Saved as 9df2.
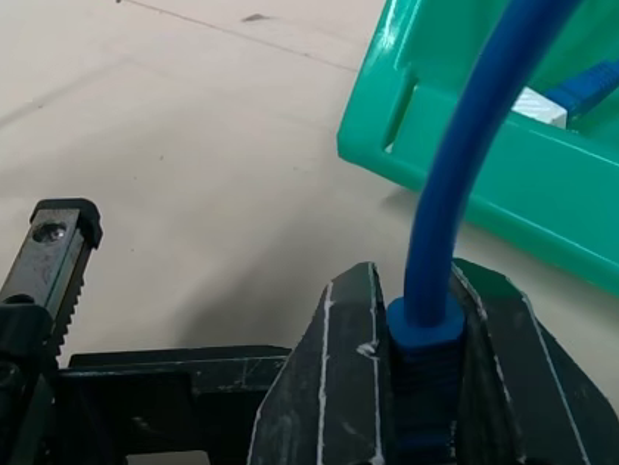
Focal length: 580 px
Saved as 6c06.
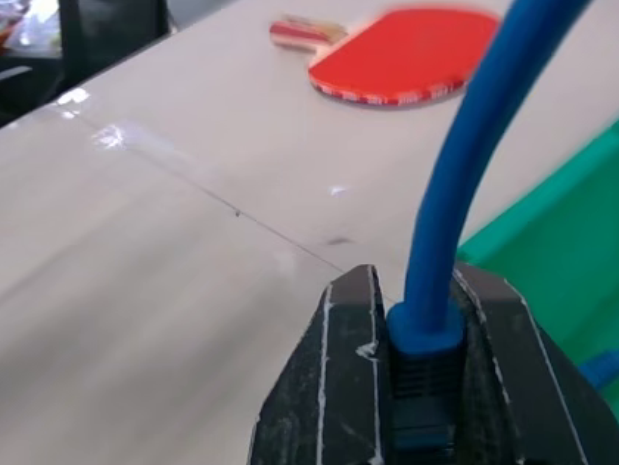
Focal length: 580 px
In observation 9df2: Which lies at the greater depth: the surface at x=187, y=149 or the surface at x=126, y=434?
Of the surface at x=187, y=149 and the surface at x=126, y=434, the one sitting further away is the surface at x=187, y=149.
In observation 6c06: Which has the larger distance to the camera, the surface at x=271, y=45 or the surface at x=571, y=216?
Of the surface at x=271, y=45 and the surface at x=571, y=216, the more remote from the camera is the surface at x=271, y=45.
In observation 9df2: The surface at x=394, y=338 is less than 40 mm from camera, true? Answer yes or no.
No.
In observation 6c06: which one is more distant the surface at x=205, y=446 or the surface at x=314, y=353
Of the surface at x=205, y=446 and the surface at x=314, y=353, the one sitting further away is the surface at x=205, y=446.
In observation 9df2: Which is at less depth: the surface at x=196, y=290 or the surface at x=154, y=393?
Of the surface at x=154, y=393 and the surface at x=196, y=290, the one nearer the lens is the surface at x=154, y=393.
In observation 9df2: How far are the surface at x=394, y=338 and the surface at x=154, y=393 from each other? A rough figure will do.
Measured in 3D, the distance from the surface at x=394, y=338 to the surface at x=154, y=393 is 71 mm.
